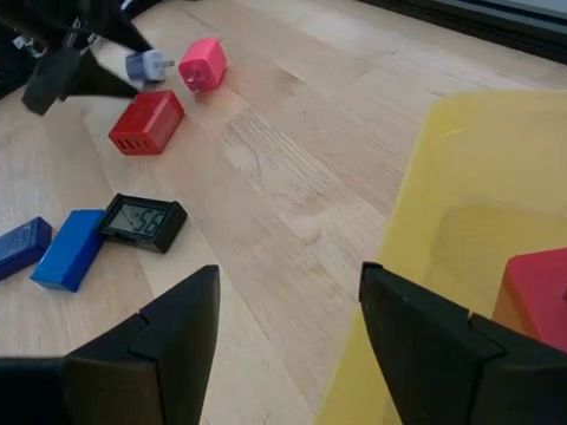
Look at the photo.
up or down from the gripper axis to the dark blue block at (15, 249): down
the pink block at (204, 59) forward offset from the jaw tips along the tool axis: 11.0 inches
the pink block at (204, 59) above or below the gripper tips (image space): above
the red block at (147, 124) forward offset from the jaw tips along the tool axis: 9.1 inches
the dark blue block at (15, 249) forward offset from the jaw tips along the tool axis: 6.7 inches
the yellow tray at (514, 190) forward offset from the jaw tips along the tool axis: 3.4 inches
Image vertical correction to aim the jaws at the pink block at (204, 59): up
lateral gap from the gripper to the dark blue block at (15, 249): 7.6 inches left
